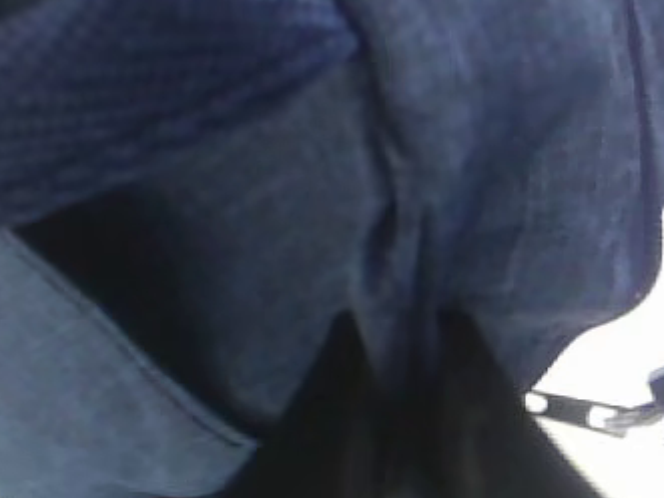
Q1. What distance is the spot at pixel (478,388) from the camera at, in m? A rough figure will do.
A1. 0.10 metres.

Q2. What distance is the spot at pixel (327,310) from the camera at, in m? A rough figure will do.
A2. 0.11 metres.

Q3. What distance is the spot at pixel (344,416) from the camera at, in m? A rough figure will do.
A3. 0.09 metres.

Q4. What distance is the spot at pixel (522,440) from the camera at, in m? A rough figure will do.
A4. 0.09 metres.

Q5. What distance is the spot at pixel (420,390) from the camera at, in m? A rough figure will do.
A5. 0.10 metres.

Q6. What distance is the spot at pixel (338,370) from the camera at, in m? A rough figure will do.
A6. 0.10 metres.

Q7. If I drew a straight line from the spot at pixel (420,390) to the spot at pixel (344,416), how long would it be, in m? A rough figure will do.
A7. 0.01 metres.

